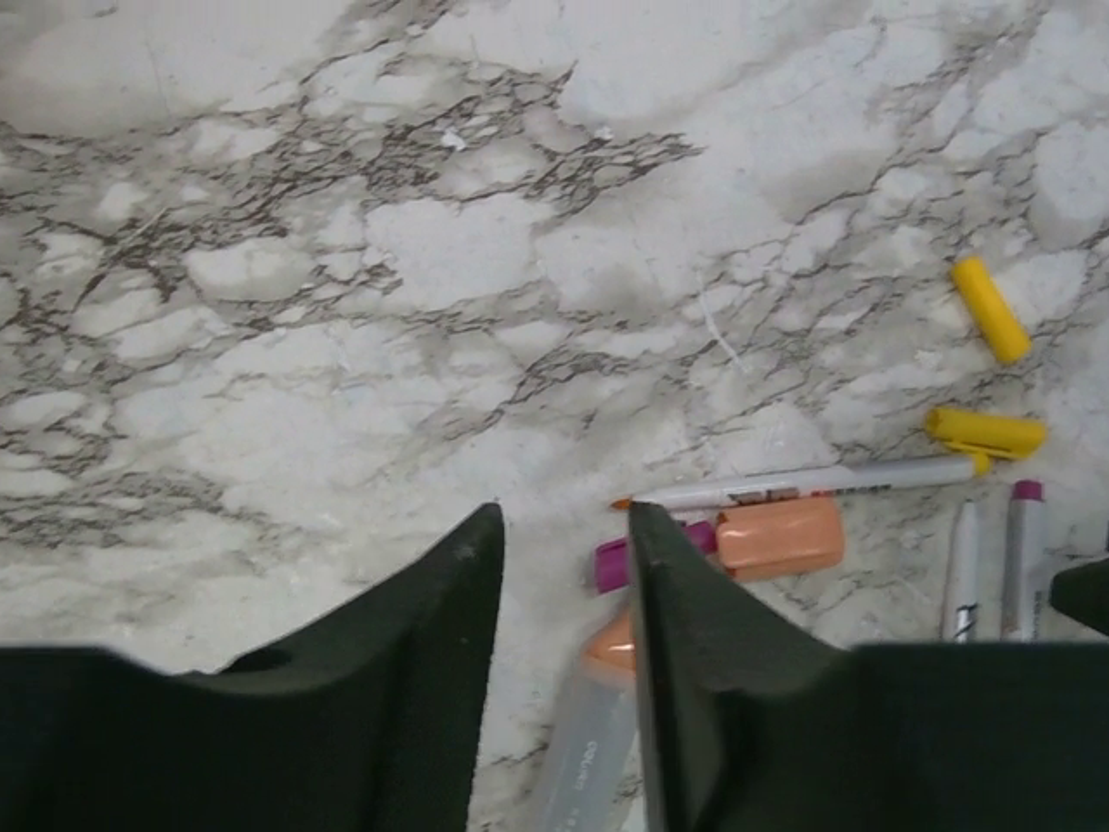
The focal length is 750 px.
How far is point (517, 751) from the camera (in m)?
0.230
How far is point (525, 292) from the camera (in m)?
0.261
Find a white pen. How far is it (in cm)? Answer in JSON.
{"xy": [948, 468], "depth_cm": 26.1}
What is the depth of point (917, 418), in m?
0.274
